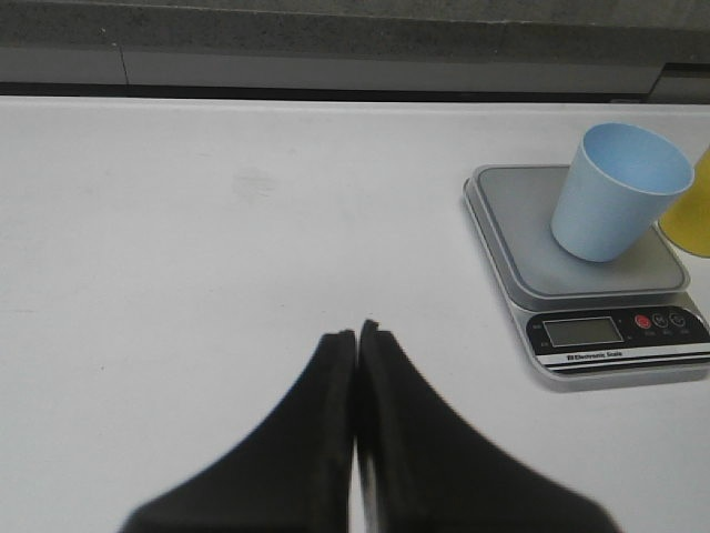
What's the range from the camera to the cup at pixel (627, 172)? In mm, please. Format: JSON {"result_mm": 409}
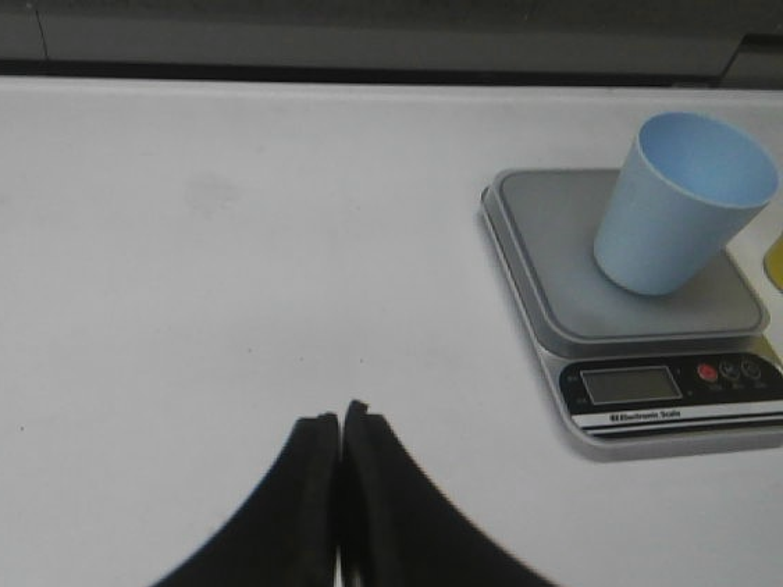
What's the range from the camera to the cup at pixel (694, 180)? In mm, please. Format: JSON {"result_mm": 398}
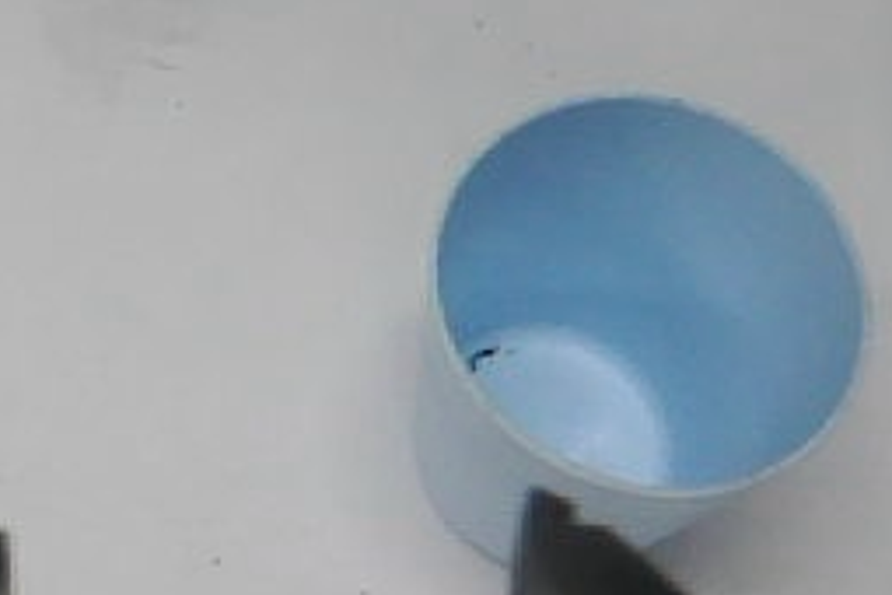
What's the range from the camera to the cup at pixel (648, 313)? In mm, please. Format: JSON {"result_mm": 359}
